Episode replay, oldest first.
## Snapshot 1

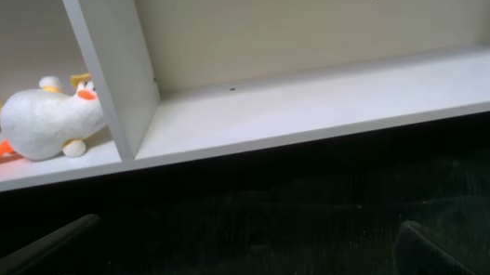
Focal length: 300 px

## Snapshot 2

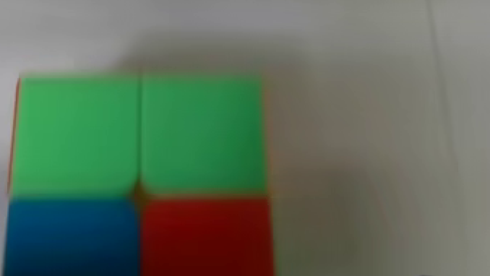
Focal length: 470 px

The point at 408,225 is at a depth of 17.8 centimetres.
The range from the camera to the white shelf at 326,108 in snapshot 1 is 34.4 centimetres.
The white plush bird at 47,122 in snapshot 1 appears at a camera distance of 30.0 centimetres.
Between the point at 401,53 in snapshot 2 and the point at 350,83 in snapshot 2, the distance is 2.5 centimetres.
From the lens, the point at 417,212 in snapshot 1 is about 29.5 centimetres away.
